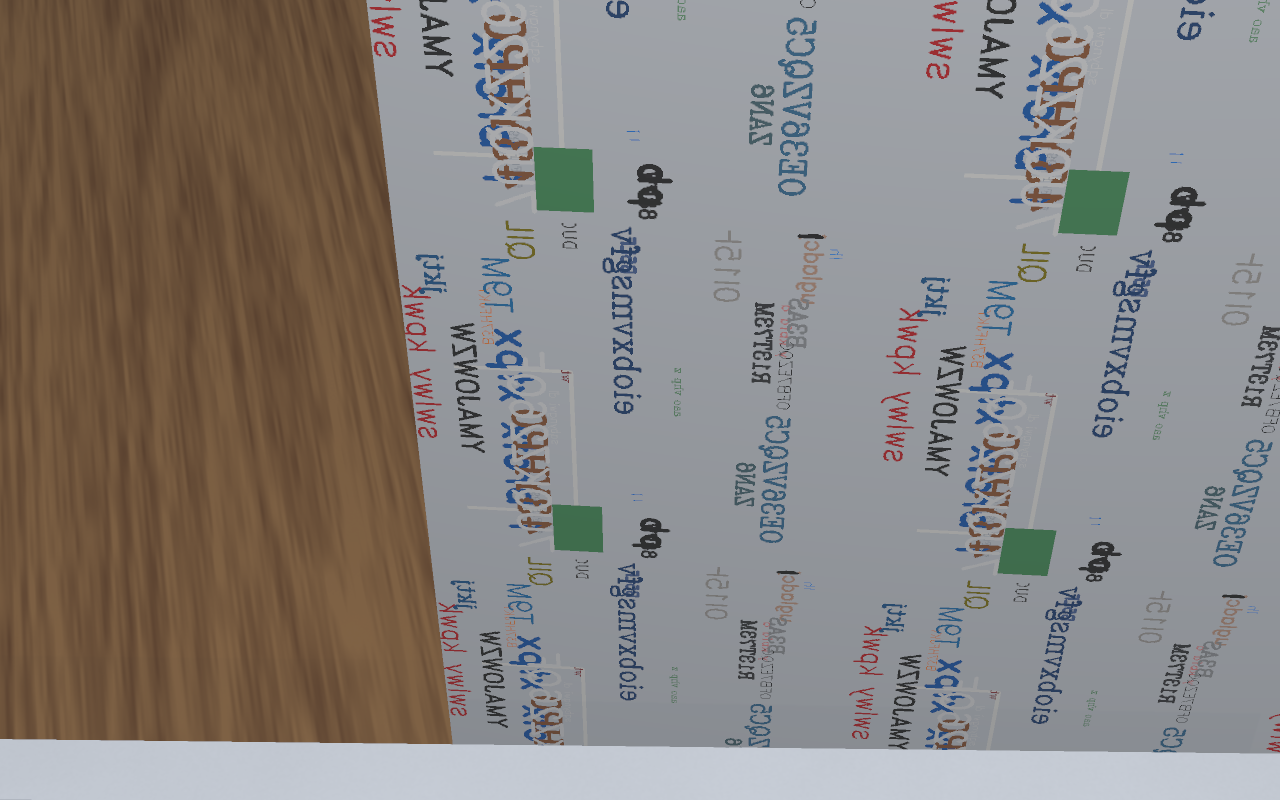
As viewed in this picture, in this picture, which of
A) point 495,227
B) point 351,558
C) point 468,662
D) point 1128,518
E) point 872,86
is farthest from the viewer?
point 351,558

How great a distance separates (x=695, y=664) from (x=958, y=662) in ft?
0.179

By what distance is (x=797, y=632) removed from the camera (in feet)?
1.399

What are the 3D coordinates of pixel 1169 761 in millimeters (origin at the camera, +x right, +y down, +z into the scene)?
(90, 61, 353)

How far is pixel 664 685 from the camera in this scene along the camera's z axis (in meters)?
0.442

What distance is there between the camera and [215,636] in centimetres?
59.0

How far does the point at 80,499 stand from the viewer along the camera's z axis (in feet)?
2.058

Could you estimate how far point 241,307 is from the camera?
688mm

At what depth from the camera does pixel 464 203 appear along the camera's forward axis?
352 mm

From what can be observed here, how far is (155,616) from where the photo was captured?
0.595 meters

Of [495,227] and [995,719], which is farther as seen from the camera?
[995,719]

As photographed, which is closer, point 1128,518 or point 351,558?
point 1128,518

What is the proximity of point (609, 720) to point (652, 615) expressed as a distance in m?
0.038

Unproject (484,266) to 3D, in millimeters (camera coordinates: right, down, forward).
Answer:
(-27, -23, 362)

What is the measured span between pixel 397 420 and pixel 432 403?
26.6 cm

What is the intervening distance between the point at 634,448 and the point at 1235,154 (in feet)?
0.402

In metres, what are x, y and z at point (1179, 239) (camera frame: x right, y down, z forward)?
(0.090, -0.027, 0.346)

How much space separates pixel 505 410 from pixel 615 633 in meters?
0.067

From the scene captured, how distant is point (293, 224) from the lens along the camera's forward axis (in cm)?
71.8

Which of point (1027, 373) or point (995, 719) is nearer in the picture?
point (1027, 373)

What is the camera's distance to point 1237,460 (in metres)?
0.382

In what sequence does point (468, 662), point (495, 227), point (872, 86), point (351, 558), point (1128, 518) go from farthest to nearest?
point (351, 558)
point (468, 662)
point (1128, 518)
point (495, 227)
point (872, 86)

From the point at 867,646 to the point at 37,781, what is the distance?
0.549ft
